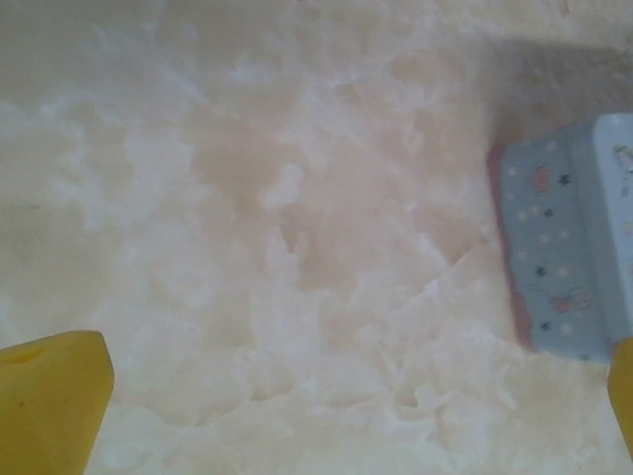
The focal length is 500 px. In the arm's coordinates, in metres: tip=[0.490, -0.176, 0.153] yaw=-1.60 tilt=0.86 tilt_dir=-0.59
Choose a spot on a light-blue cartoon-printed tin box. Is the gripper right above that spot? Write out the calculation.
Light-blue cartoon-printed tin box: pixel (629, 236)
Going straight down, the gripper lands at: (187, 325)
Error right in the image ≈ 0.182 m
Error up in the image ≈ 0.040 m
Image right, in the arm's axes = (cos(yaw), sin(yaw)) = (cos(-1.60), sin(-1.60)) = (-0.029, -1.000)
Image up, in the arm's axes = (-sin(yaw), cos(yaw)) = (1.000, -0.029)
Move = error right × image right + error up × image up = 0.182 × (-0.029, -1.000) + 0.040 × (1.000, -0.029) = (0.035, -0.183) m
New position = tip + move = (0.490, -0.176) + (0.035, -0.183) = (0.525, -0.359) m
Distance to move = √(0.035² + (-0.183)²) = 0.186 m
Lined up (within 0.02 m)? 0.186 ≥ 0.02, so no
